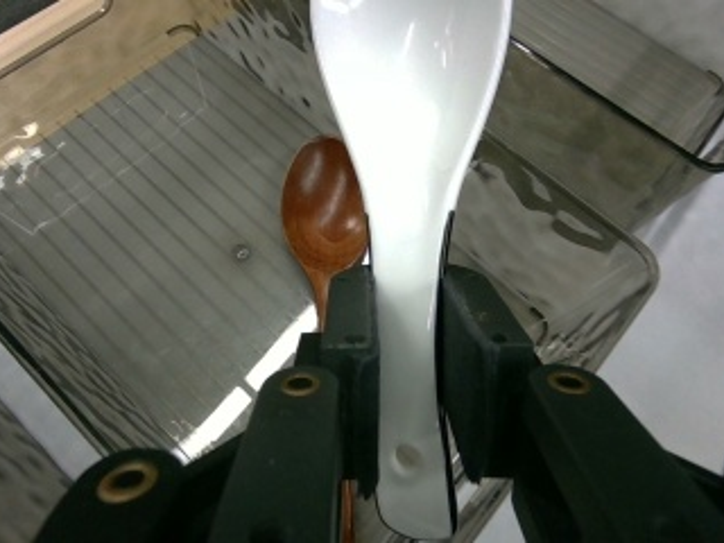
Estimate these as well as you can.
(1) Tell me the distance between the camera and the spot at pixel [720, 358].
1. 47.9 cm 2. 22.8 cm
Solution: 2
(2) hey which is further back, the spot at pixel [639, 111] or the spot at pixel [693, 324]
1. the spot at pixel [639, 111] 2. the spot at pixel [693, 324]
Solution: 1
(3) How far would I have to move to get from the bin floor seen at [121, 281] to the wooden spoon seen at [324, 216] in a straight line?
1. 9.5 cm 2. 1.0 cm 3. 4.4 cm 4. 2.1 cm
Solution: 1
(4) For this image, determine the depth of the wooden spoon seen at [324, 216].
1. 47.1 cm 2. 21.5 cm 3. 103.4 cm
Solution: 2
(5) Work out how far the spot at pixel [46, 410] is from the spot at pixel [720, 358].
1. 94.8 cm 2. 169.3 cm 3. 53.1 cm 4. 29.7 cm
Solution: 4
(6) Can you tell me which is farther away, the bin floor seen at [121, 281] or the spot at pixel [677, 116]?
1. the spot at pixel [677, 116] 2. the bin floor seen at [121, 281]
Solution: 1
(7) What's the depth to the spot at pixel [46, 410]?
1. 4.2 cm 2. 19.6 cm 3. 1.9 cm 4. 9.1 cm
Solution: 2
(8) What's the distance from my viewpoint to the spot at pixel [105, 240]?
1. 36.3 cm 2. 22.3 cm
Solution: 2
